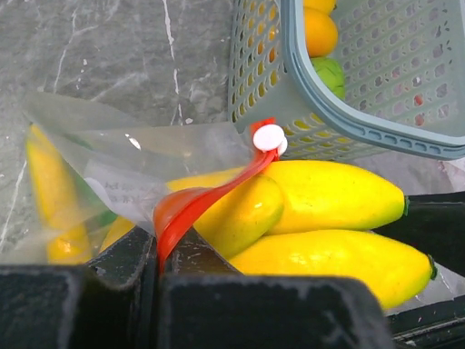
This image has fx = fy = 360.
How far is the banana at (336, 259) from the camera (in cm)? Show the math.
Physical span ≈ 6.8 cm
Endpoints: (258, 240), (427, 283)
Apparent span = √((427 − 258)² + (283 − 240)²) = 174 px
Distance = focal length × physical span / apparent span = 360 × 6.8 / 174 = 14.1 cm
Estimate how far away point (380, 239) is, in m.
0.14
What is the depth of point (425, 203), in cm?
16.0
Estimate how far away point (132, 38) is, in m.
0.40
